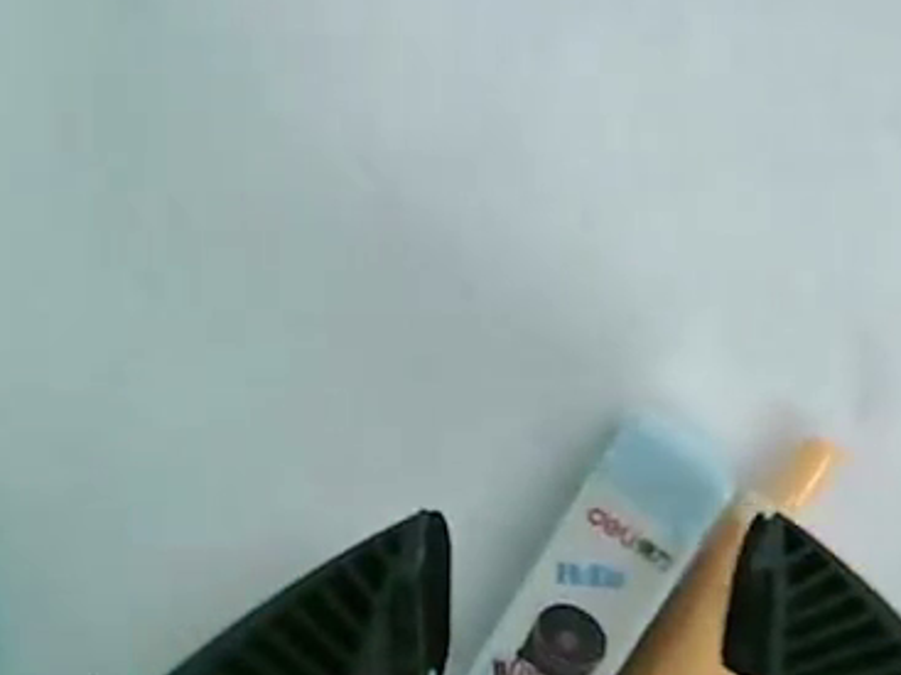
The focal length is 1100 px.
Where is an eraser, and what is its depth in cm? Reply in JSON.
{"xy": [659, 487], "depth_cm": 15.2}
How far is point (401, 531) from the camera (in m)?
0.129
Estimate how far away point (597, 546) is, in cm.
15.5
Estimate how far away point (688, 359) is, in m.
0.163
